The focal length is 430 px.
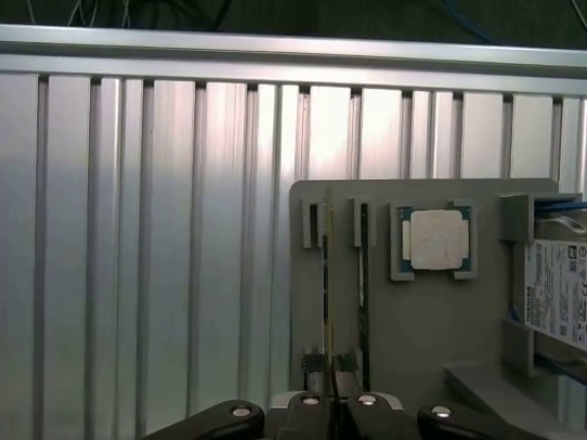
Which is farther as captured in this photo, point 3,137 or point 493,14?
point 493,14

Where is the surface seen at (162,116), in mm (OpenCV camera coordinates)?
(-100, -79, 331)

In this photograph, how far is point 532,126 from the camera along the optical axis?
0.332 metres

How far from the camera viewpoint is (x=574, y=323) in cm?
24.4

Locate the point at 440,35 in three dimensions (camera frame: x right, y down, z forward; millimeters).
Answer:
(405, -509, 1183)

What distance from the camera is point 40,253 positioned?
32.8 cm

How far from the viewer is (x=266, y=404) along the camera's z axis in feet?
1.068

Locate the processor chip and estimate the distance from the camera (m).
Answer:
(438, 238), 0.308 m

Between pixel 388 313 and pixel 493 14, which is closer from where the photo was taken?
pixel 388 313

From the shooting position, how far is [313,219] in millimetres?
305

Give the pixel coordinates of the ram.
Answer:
[329,286]

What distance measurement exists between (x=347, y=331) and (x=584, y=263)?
0.525 feet

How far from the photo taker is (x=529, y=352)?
28.5cm

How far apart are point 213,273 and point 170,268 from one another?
3.3 centimetres

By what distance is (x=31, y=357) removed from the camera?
0.325 m

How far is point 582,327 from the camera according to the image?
0.238 m

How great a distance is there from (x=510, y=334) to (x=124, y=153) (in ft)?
1.052

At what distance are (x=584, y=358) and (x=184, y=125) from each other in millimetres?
308

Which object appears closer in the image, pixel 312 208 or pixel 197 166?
pixel 312 208
